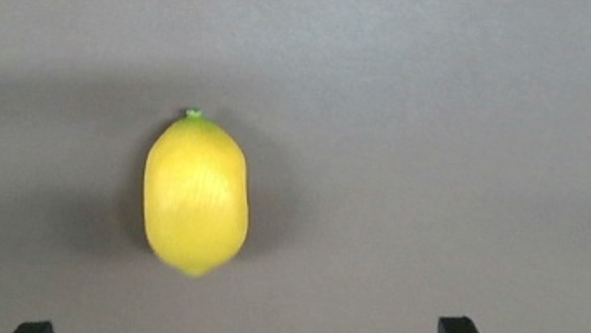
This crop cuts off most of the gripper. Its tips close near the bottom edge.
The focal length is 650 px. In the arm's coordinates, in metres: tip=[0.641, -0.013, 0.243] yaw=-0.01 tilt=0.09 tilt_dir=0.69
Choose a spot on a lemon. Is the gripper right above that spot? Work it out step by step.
Lemon: pixel (195, 163)
Spot straight below the gripper: (242, 177)
Gap right in the image ≈ -0.026 m
Gap up in the image ≈ 0.010 m
Image right, in the arm's axes = (cos(yaw), sin(yaw)) = (cos(-0.01), sin(-0.01)) = (1.000, -0.010)
Image up, in the arm's axes = (-sin(yaw), cos(yaw)) = (0.010, 1.000)
Move = gap right * image right + gap up * image up = -0.026 * (1.000, -0.010) + 0.010 * (0.010, 1.000) = (-0.026, 0.010) m
New position = tip + move = (0.641, -0.013) + (-0.026, 0.010) = (0.615, -0.003) m
Distance to move = sqrt((-0.026)^2 + 0.010^2) = 0.028 m
Lined up (within 0.02 m)? 0.028 >= 0.02, so no
